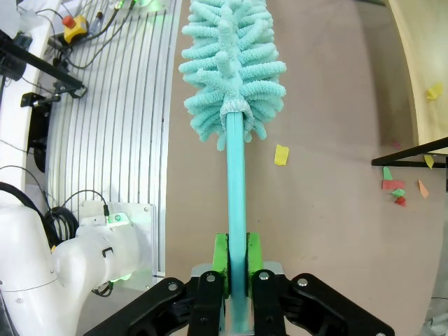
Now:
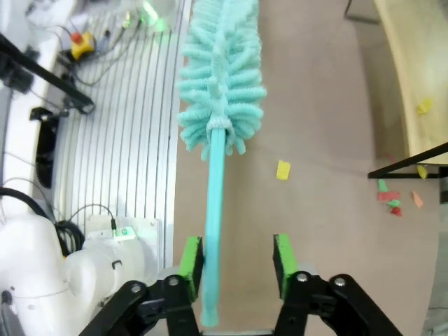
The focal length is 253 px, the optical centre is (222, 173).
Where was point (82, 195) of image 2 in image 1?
[75, 181]
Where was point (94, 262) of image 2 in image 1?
[84, 250]
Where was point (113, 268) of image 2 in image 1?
[104, 256]
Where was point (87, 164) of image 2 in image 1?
[79, 148]
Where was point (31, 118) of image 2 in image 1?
[23, 105]
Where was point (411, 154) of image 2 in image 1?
[419, 142]
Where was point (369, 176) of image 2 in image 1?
[373, 163]
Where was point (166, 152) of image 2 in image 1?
[159, 135]
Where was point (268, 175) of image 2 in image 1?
[265, 160]
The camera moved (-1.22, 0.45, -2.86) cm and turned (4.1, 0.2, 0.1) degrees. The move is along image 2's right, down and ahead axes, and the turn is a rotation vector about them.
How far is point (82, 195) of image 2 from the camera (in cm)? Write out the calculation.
In image 1: (75, 181)
Lens distortion: too large to triangulate
Estimated depth ~ 69.7 cm
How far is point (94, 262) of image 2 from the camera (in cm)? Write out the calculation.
In image 1: (84, 250)
Lens distortion: too large to triangulate
Estimated depth ~ 43.1 cm
